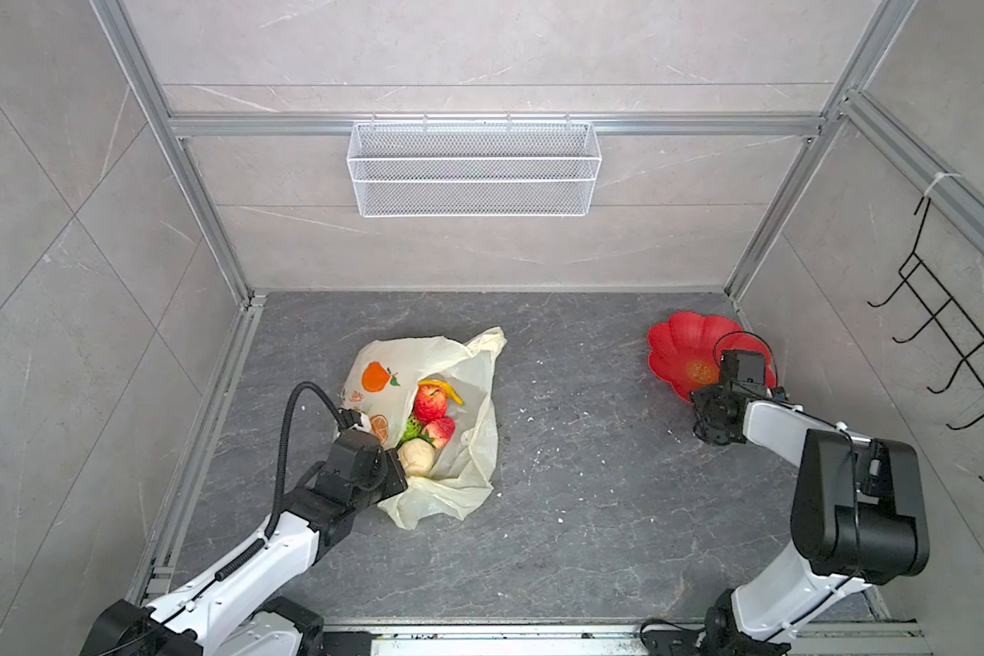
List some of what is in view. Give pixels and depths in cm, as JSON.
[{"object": "white wire mesh basket", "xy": [396, 173], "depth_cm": 90.0}]
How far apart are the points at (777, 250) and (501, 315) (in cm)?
61.6
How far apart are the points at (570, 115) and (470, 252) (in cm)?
37.9
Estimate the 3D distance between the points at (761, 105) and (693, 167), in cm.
14.8
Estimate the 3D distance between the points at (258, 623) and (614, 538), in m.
0.559
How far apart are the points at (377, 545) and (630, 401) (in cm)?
55.7
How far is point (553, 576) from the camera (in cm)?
83.0
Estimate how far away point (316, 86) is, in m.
0.891
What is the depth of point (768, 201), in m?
1.082
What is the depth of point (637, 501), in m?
0.909
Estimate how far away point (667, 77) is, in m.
0.884
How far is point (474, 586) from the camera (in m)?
0.820
